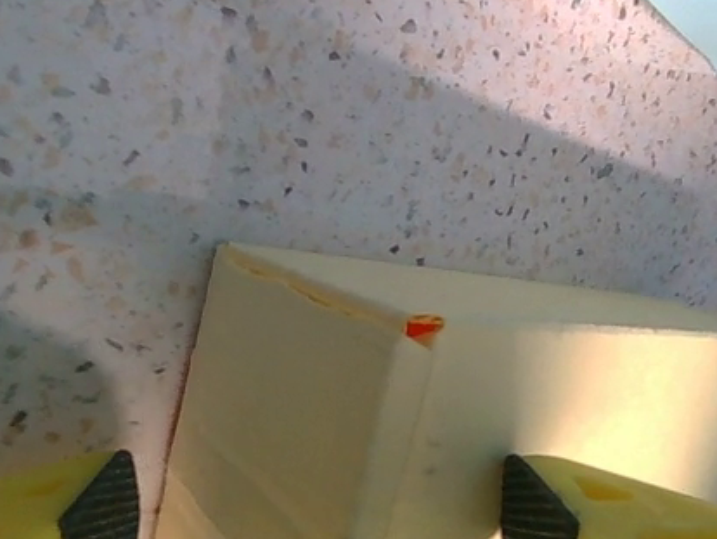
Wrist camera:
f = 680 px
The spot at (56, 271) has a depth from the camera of 8.5 centimetres.
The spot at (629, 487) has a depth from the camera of 8.1 centimetres.
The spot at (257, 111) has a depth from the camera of 10.0 centimetres.
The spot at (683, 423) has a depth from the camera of 14.1 centimetres.
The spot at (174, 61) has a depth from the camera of 8.9 centimetres.
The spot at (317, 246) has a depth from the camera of 11.6 centimetres.
